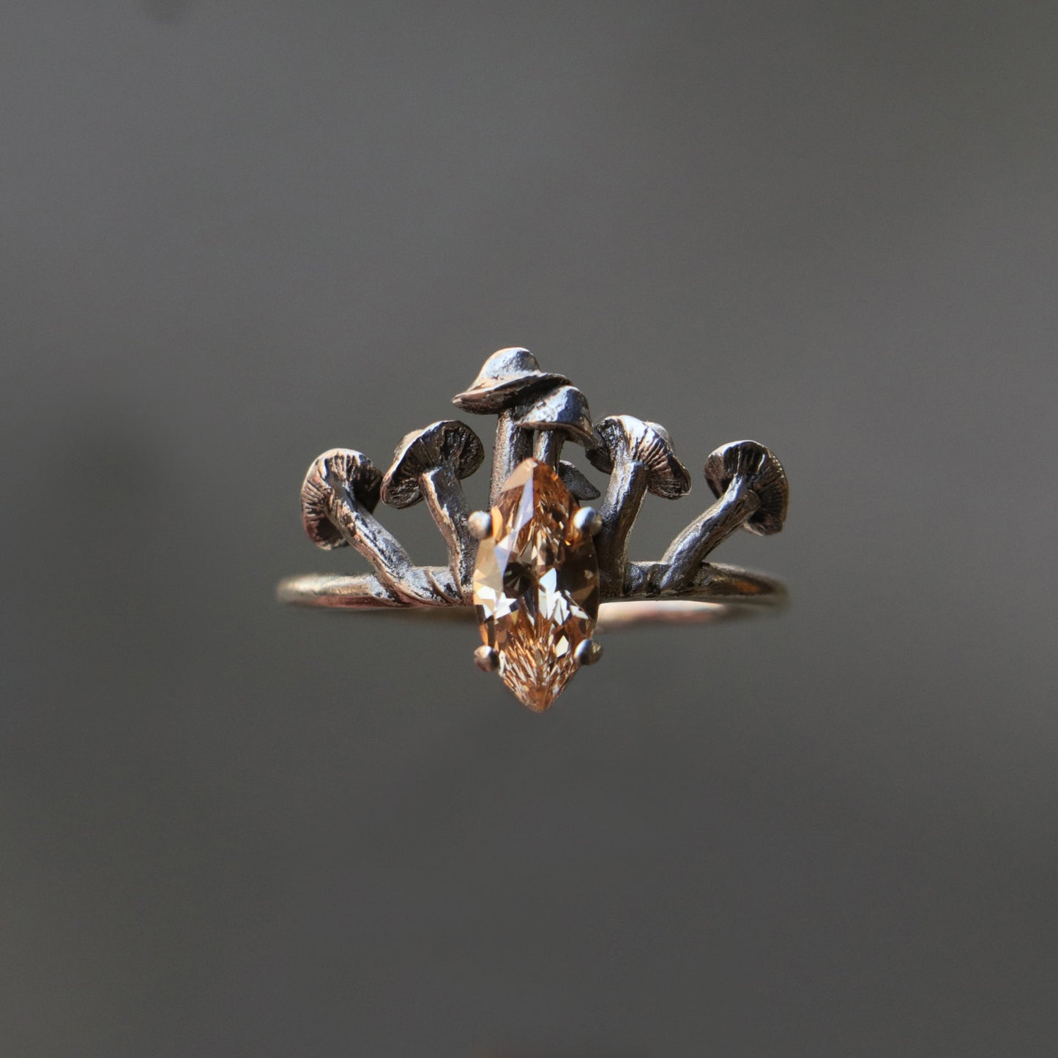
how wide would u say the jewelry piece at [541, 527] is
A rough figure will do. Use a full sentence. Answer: The real-world width of the jewelry piece at [541, 527] is close to 19 millimetres.
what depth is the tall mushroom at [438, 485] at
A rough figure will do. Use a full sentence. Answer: Relative to the camera, the tall mushroom at [438, 485] sits at a depth of 67 millimetres.
